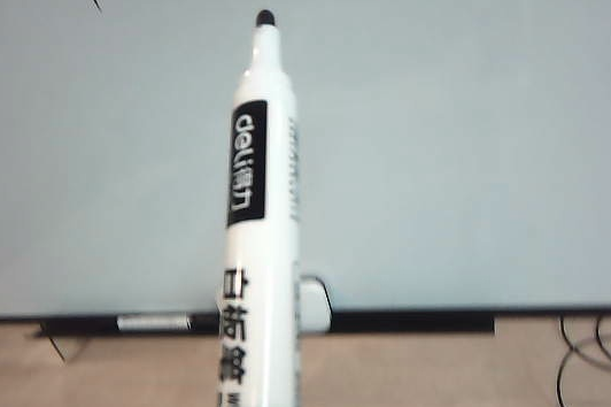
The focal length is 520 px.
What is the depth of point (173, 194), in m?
0.553
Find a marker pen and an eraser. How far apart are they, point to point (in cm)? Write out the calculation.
Marker pen: pixel (257, 270), depth ≈ 9.6 cm
Eraser: pixel (315, 301), depth ≈ 55.7 cm
Offset across the image ≈ 5.7 cm
Depth offset = 55.7 - 9.6 = 46.1 cm
Distance = √(offset across the image² + depth offset²) = √(5.7² + 46.1²) = 46.5 cm
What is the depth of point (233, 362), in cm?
9.1
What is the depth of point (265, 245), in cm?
9.8
